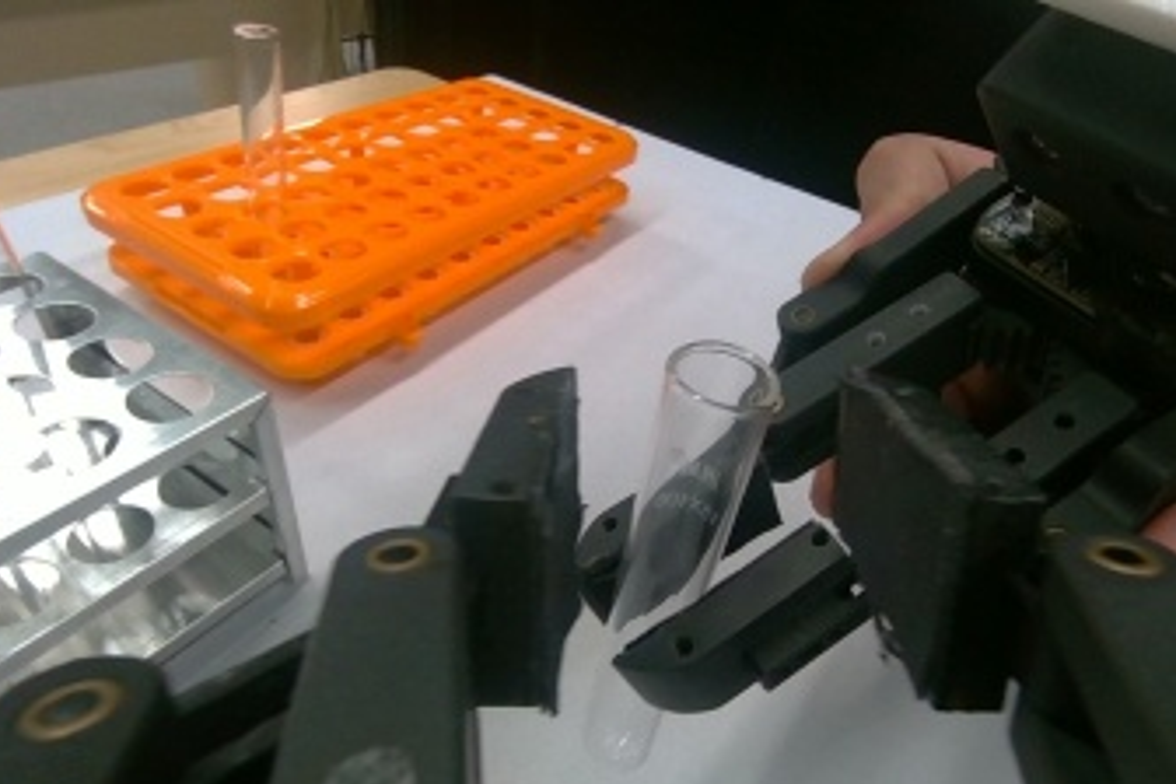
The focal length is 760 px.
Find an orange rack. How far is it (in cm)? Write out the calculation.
Pixel: (446, 180)
Edges: (156, 295), (631, 160)
Size in pixels = √((631 − 156)² + (295 − 160)²) = 494 px
True size ≈ 23.8 cm
Distance = focal length × true size / size in pixels = 760 × 23.8 / 494 = 36.6 cm
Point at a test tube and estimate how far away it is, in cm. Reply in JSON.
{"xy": [698, 432], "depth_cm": 10.1}
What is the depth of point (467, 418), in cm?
30.3
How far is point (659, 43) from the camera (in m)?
1.172
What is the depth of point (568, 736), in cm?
21.1
